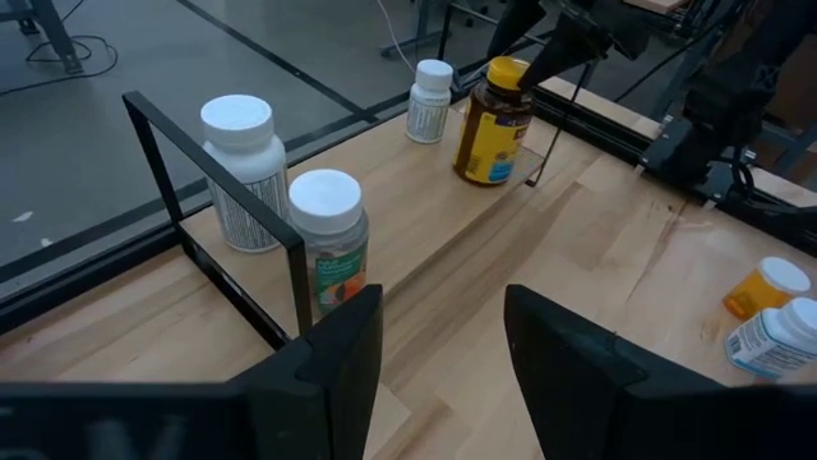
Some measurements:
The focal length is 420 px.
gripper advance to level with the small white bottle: 16.9 inches.
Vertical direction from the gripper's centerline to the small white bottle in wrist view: Up.
